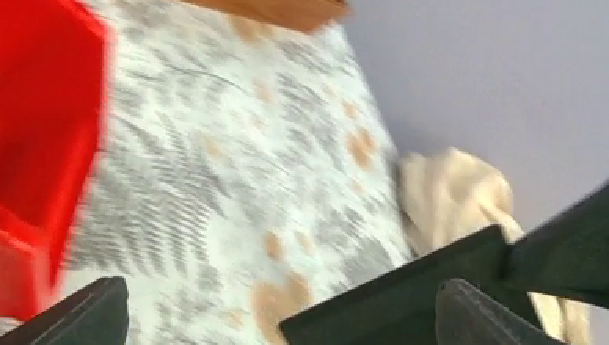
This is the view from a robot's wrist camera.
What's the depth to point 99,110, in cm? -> 30.3 cm
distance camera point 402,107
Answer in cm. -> 84.2 cm
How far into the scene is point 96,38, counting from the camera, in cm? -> 28.2 cm
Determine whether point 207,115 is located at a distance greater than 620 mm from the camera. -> No
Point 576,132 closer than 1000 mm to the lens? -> Yes
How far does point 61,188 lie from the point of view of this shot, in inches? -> 10.6 in
